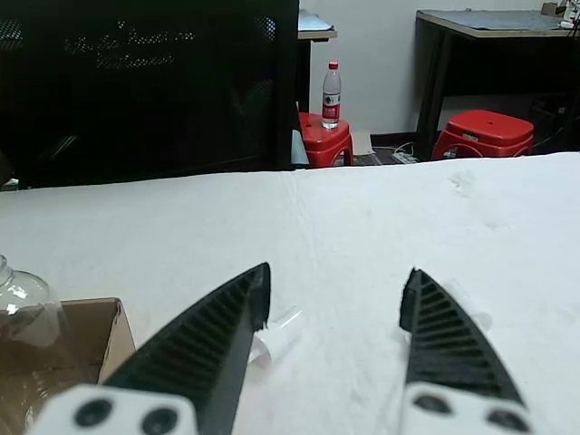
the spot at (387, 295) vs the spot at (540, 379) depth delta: 0.066 m
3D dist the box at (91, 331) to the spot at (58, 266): 0.155 m
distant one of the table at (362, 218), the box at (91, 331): The table
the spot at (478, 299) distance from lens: 0.356 m
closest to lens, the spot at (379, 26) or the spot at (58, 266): The spot at (58, 266)
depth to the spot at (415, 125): 2.225 m
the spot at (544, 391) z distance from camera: 0.283 m
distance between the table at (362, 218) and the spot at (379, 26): 1.766 m
